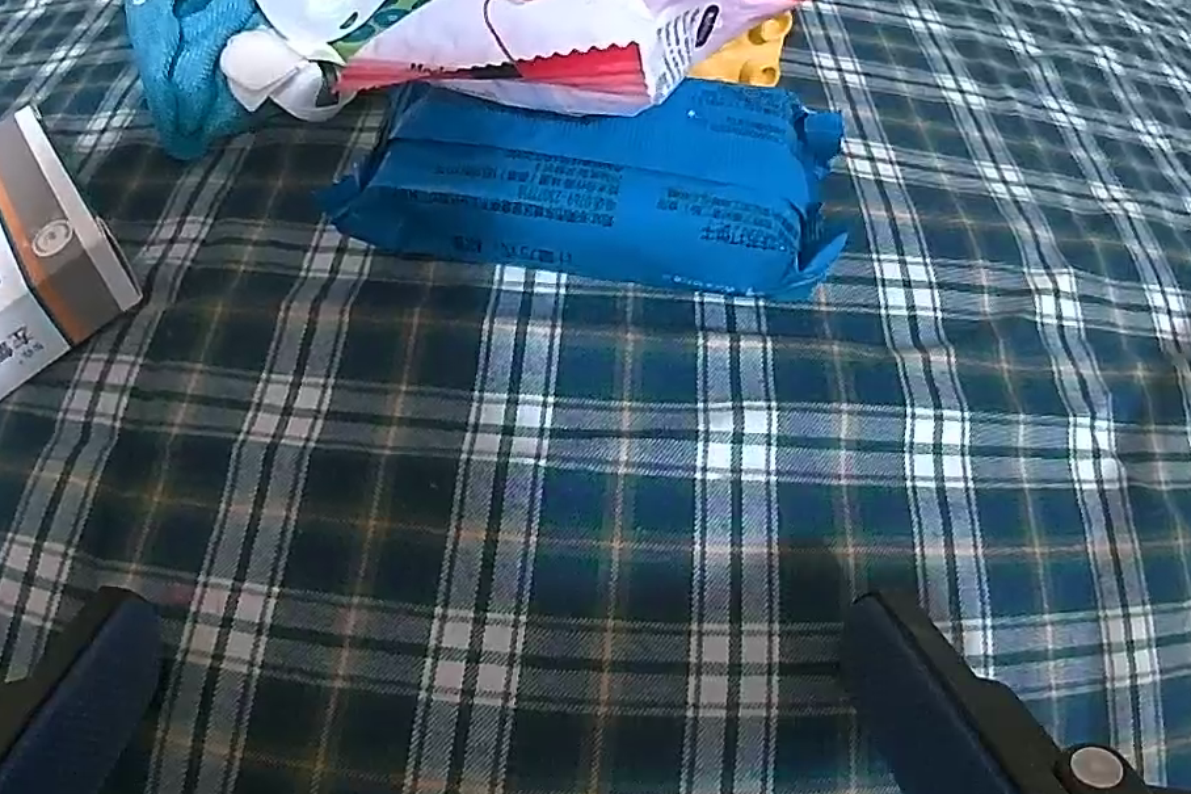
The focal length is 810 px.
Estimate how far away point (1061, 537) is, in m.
0.12
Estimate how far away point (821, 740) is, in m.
0.10
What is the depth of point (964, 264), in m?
0.15
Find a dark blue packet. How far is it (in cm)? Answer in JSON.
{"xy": [703, 187], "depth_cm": 13.8}
